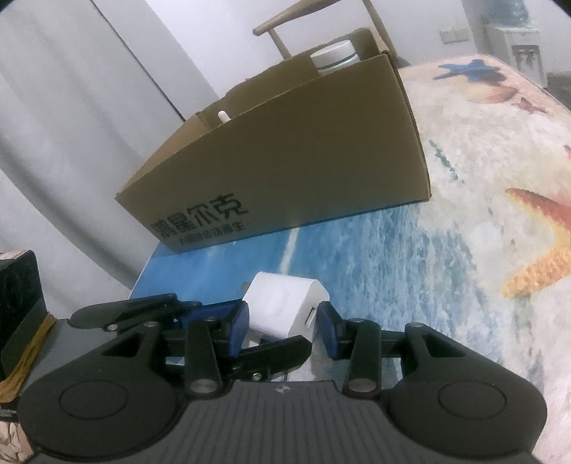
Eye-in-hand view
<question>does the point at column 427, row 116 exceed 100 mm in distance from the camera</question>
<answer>yes</answer>
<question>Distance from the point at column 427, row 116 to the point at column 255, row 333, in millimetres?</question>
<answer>Approximately 286 mm.</answer>
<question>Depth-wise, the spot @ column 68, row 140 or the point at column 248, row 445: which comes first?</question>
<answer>The closer one is the point at column 248, row 445.</answer>
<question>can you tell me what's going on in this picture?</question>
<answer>a black gripper is holding a small white object over a table with a blue and sandy beach-style print, with an open brown box behind it.</answer>
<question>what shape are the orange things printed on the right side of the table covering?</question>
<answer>they're shaped like starfish.</answer>
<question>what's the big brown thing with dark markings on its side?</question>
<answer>an open cardboard box</answer>
